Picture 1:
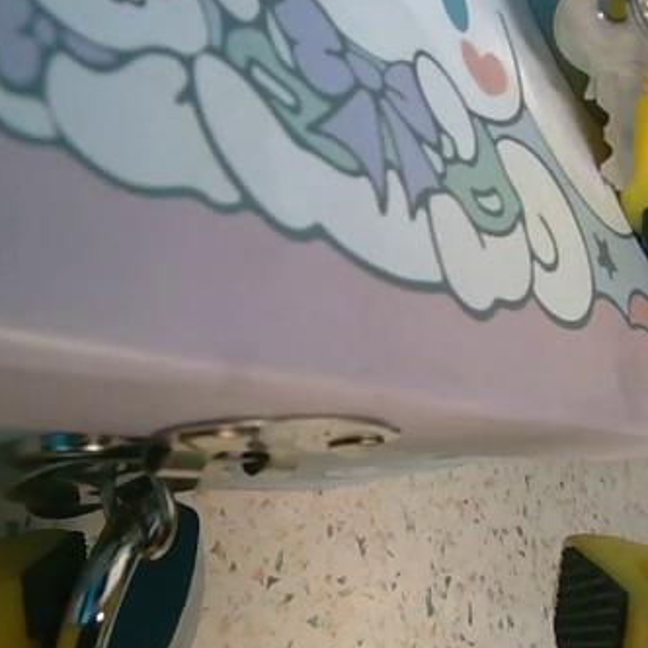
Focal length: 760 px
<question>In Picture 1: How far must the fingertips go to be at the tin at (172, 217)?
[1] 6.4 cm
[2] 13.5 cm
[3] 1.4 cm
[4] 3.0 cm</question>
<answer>1</answer>
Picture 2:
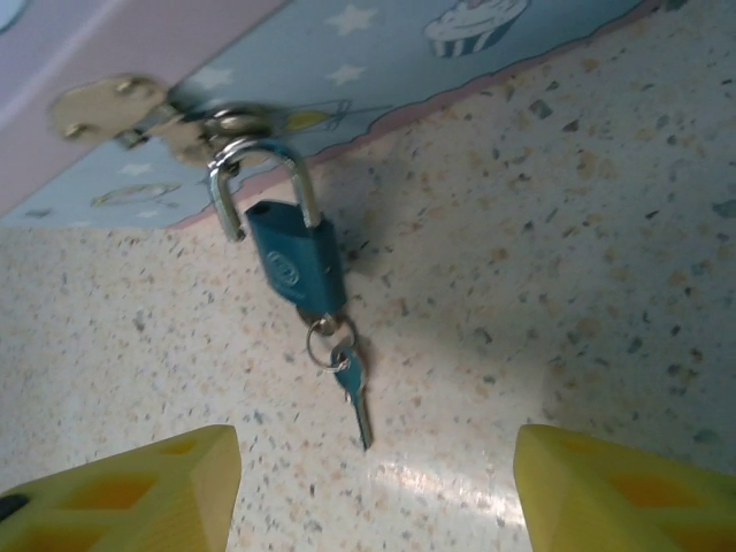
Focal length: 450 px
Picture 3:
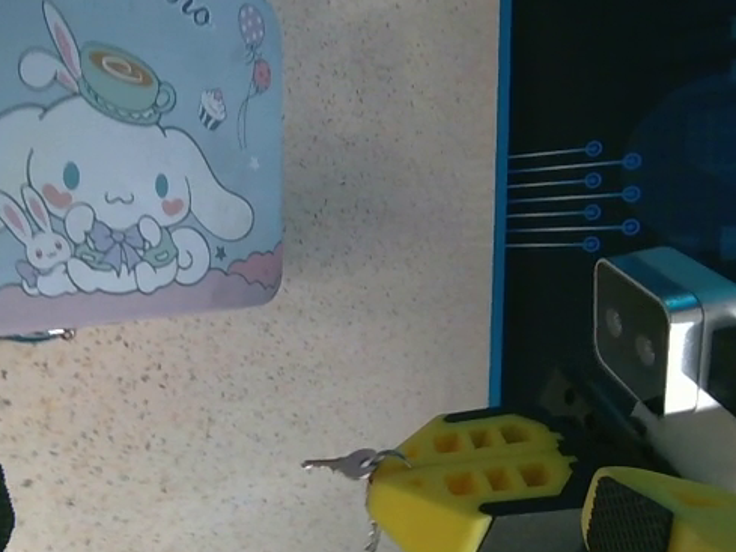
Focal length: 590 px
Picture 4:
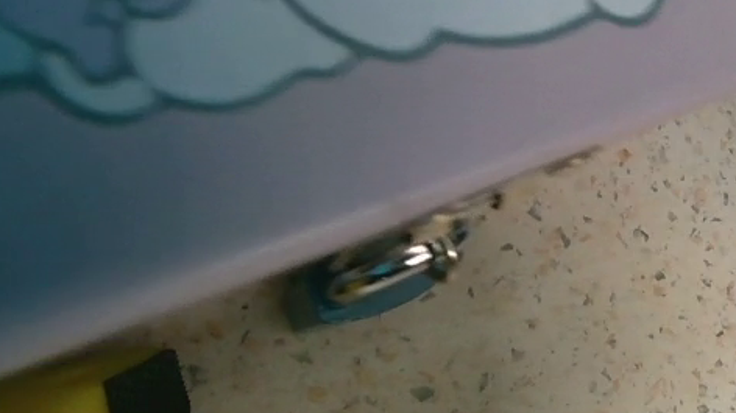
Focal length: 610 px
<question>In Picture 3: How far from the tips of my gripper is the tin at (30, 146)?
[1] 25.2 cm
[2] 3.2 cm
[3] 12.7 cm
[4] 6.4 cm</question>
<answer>3</answer>
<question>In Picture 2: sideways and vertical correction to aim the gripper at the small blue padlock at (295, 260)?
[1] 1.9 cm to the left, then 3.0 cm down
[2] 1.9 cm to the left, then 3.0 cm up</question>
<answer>2</answer>
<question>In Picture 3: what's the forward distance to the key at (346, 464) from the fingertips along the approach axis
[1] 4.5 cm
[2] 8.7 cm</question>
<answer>2</answer>
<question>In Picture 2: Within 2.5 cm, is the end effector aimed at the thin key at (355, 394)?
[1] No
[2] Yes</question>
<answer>2</answer>
